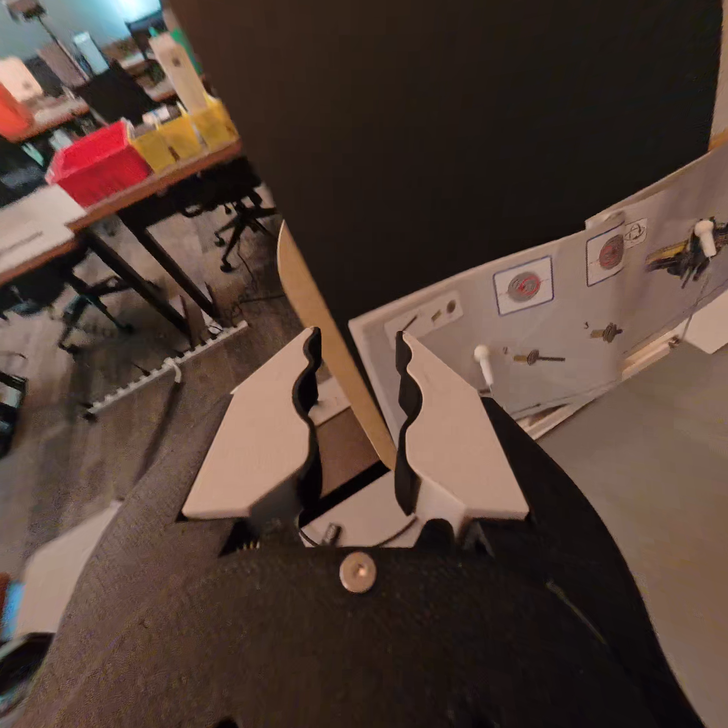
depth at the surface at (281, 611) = 4.6 centimeters
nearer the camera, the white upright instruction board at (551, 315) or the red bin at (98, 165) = the white upright instruction board
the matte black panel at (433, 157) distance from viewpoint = 16.7 centimeters
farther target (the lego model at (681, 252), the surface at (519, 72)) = the lego model at (681, 252)
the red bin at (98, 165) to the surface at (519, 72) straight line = 135.2 centimeters
